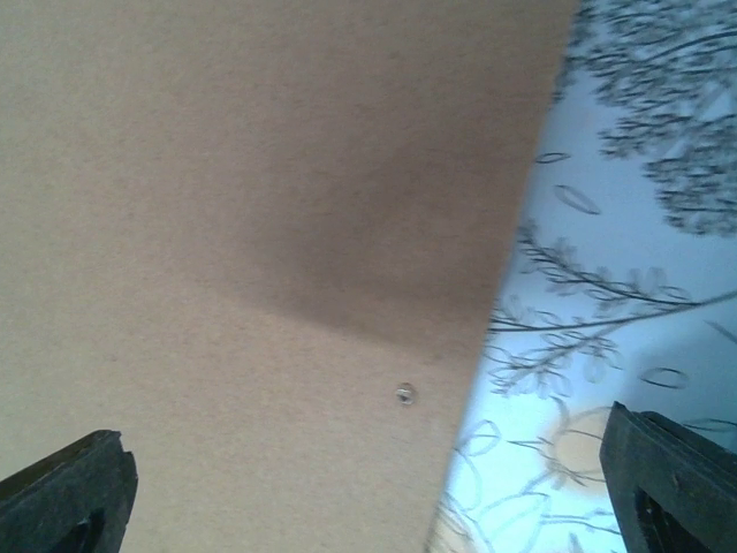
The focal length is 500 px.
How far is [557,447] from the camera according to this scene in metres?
0.105

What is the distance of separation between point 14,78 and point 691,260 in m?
0.190

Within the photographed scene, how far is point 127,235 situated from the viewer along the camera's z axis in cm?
14.5

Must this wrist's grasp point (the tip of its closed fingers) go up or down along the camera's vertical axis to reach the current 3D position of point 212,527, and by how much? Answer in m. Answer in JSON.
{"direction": "down", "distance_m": 0.044}

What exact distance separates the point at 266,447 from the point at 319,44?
0.105 metres

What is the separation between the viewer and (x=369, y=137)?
0.110m

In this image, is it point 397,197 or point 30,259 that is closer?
point 397,197

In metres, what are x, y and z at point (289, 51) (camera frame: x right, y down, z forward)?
(-0.018, -0.052, 0.114)

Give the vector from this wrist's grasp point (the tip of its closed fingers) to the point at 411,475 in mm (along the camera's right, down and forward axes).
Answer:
(11, 14, 26)

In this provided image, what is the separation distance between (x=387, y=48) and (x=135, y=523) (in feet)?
0.552

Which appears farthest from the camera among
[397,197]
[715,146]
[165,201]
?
[165,201]

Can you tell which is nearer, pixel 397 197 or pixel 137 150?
pixel 397 197

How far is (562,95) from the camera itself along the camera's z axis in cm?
9.3

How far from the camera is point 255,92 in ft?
0.392

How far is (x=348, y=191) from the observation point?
11.5 cm

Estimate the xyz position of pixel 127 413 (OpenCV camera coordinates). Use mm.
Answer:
(-79, 45, 159)

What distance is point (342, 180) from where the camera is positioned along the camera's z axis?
0.115 metres

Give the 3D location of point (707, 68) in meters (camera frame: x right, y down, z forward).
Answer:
(0.057, -0.035, 0.084)

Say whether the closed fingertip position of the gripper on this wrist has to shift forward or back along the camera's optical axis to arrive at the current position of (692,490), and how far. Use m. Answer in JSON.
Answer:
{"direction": "back", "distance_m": 0.024}

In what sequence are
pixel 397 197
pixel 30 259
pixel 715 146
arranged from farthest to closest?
pixel 30 259 > pixel 397 197 > pixel 715 146

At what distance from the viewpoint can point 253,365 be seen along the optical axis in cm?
13.5

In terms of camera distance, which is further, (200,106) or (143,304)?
(143,304)

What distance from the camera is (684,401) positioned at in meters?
0.091

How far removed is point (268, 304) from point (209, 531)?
0.081m

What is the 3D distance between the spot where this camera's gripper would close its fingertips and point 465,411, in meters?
0.028

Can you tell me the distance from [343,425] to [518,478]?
4.4 centimetres

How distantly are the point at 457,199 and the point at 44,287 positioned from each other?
0.142m
